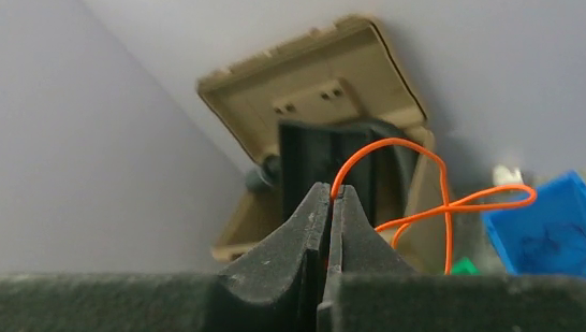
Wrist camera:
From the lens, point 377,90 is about 84.4 cm away.
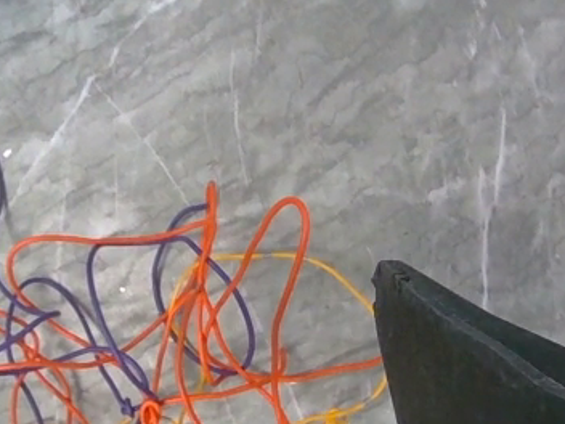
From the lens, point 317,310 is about 25.0 cm away.
